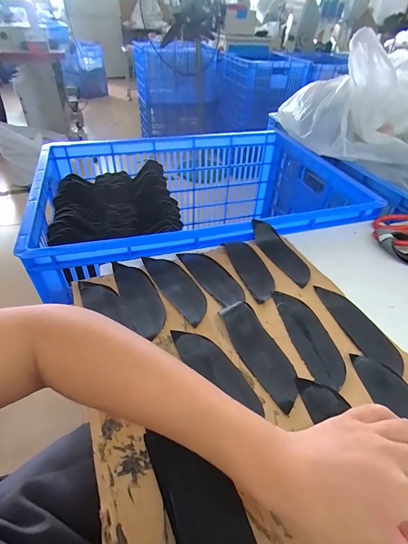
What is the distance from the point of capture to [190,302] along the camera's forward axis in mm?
408

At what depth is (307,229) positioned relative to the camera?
566mm

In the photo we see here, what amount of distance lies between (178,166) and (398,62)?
619 mm

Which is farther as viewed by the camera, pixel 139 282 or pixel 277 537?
pixel 139 282

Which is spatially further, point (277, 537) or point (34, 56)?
point (34, 56)

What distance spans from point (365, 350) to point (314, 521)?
219 mm

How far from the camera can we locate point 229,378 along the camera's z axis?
327 millimetres

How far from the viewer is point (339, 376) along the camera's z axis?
333 millimetres

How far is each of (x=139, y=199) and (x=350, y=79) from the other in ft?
1.99

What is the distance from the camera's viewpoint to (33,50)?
2175 mm

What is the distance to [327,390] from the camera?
32.0cm

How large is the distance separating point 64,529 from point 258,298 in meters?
0.36

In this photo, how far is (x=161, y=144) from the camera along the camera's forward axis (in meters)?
0.82

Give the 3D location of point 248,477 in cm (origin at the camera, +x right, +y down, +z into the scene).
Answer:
(2.9, 13.6, 19.8)

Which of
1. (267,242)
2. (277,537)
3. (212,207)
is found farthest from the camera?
(212,207)

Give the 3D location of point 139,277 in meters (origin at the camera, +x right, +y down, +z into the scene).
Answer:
(-0.094, 0.009, 0.443)

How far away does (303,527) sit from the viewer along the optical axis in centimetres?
18.9

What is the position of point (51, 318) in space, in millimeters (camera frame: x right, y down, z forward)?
(-125, 38, 245)

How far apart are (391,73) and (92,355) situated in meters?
0.87

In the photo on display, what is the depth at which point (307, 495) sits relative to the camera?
0.622 ft

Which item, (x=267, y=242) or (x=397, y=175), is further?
(x=397, y=175)

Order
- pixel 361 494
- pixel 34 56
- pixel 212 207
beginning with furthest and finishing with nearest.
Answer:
pixel 34 56
pixel 212 207
pixel 361 494

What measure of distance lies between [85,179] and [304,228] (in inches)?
23.34
